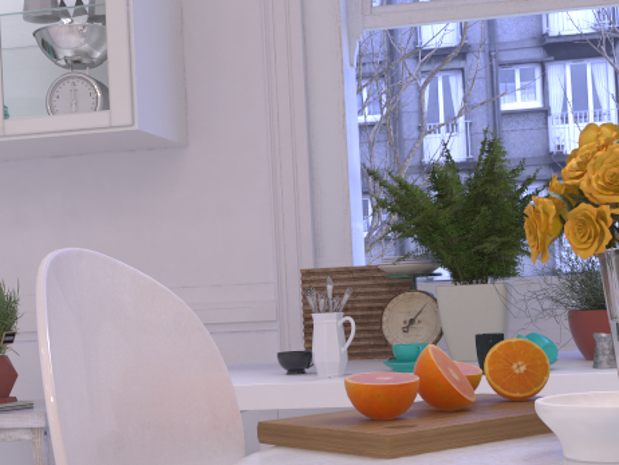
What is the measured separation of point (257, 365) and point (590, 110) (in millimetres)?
3978

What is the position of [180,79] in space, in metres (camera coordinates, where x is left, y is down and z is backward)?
(0.37, -0.44, -3.41)

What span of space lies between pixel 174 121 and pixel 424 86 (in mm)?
1914

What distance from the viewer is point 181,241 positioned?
135 inches

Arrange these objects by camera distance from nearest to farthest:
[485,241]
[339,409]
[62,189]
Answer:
[485,241] → [339,409] → [62,189]

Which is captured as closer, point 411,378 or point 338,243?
point 411,378

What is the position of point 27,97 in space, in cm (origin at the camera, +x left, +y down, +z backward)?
(74, -35, -313)

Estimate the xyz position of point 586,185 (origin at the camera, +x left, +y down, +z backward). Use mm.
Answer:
(-298, -50, -1276)

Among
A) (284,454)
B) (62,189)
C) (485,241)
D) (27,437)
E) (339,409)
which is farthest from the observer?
(62,189)

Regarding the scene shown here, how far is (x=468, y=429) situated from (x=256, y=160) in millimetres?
2269

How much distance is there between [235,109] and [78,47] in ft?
1.68

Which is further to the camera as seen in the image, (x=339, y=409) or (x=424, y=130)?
(x=424, y=130)

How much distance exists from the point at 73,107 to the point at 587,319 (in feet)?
4.74

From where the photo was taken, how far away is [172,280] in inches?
135

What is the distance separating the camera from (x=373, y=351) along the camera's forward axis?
2973 mm

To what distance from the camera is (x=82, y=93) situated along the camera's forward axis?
3096 millimetres

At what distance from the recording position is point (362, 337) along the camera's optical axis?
2981 mm

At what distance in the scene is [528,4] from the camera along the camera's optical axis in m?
3.36

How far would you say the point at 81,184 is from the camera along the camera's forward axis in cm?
352

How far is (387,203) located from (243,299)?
2.56ft

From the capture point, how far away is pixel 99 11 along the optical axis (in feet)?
10.1

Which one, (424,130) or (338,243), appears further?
(424,130)

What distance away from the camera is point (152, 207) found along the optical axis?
11.4ft
